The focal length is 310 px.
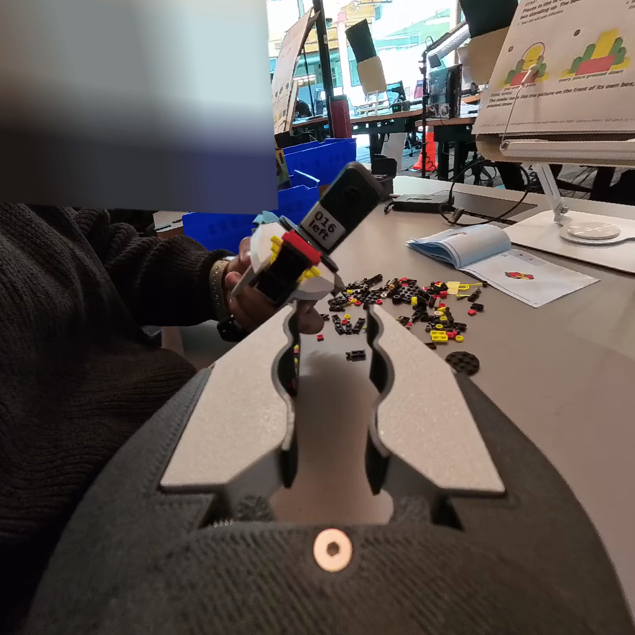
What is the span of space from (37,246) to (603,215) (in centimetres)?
75.5

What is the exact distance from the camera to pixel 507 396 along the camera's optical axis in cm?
26.0

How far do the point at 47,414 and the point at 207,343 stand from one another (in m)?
0.20

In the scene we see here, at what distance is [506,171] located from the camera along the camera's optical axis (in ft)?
6.83

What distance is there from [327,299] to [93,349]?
0.918 feet

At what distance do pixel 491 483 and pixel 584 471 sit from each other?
8.37 inches

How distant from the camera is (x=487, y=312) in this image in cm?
36.0

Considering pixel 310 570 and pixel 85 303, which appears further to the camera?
pixel 85 303

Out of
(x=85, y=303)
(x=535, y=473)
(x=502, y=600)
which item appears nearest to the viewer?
(x=502, y=600)

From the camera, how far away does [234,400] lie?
0.08 meters

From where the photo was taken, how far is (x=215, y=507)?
6.0 centimetres

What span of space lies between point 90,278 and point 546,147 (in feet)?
1.72

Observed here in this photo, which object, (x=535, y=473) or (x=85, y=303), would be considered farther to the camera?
(x=85, y=303)

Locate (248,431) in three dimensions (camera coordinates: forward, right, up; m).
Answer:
(0.074, -0.016, -0.027)

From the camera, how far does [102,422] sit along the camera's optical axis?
9.26 inches

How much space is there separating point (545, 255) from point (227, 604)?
1.800ft

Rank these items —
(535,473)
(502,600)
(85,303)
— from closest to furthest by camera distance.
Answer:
1. (502,600)
2. (535,473)
3. (85,303)

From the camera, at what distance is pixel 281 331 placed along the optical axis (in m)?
0.11

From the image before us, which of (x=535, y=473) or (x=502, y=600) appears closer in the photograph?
(x=502, y=600)

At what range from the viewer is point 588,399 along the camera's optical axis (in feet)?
0.79

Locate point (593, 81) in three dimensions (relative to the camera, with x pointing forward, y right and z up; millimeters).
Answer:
(352, 314, 267)

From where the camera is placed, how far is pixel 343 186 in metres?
0.30

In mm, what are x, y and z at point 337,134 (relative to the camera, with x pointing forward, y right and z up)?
(1069, 73, 599)
